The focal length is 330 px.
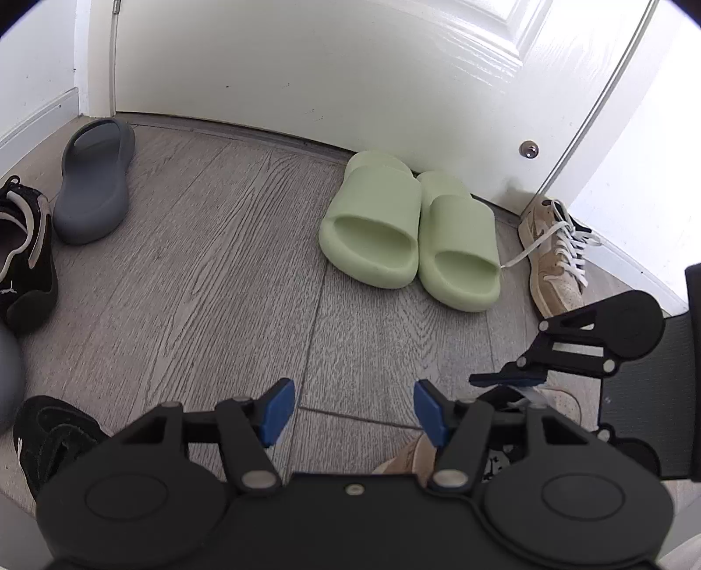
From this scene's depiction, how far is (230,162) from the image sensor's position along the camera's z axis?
1.346 feet

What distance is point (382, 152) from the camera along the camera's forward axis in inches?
18.71

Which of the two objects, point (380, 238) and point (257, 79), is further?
point (257, 79)

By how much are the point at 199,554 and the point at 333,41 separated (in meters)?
0.507

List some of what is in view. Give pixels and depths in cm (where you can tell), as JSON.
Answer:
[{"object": "small metal doorstop", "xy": [529, 150], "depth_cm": 42.3}, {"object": "glossy white panelled door", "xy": [307, 66], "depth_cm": 37.3}, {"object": "white baseboard", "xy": [40, 119]}]

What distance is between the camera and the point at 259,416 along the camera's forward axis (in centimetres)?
9.9

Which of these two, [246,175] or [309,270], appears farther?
[246,175]

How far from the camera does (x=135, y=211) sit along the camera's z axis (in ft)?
1.014

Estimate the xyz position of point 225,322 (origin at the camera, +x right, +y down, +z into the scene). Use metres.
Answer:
(-0.115, 0.017, 0.268)

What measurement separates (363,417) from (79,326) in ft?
0.893

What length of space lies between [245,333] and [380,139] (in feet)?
1.215

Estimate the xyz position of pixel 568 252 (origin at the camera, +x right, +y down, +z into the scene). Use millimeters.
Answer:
(303, -72, 385)

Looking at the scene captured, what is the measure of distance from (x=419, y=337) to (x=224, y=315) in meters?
0.190

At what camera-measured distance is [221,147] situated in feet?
1.401

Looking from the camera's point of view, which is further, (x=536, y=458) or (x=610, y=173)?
(x=610, y=173)

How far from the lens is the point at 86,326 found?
0.711 ft

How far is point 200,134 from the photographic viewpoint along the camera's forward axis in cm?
43.8

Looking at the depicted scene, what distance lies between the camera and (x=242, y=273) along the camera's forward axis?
1.001ft
